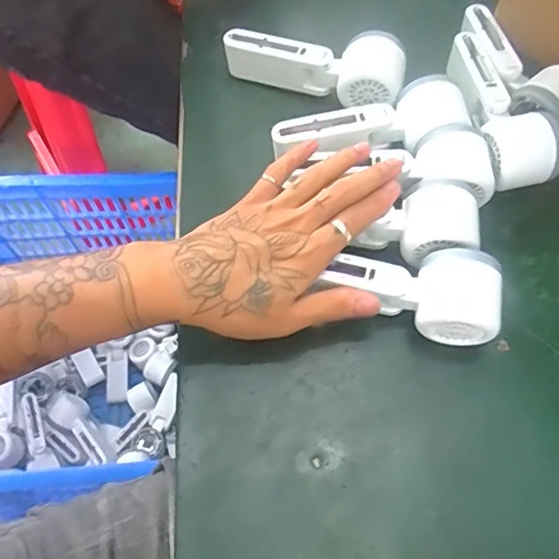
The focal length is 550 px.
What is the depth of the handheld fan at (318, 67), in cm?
49.3
